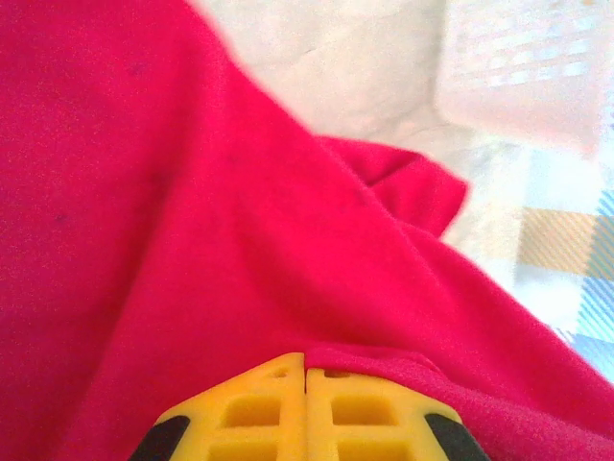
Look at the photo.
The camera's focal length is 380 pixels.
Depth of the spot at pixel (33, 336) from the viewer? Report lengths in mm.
111 mm
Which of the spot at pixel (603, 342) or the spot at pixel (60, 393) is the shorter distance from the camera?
the spot at pixel (60, 393)
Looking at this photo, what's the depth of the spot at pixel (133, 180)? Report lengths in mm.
126 mm
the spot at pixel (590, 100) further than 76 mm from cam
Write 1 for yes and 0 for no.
1
